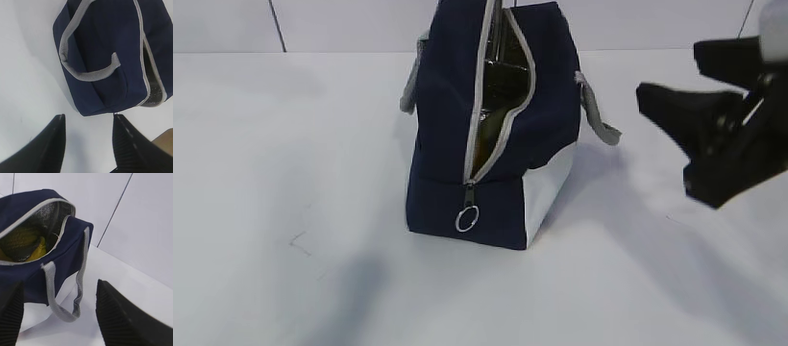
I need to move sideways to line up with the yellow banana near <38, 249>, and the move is 4.5 cm to the left.
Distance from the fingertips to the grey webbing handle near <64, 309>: 15.3 cm.
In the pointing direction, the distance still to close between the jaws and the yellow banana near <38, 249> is 31.0 cm.
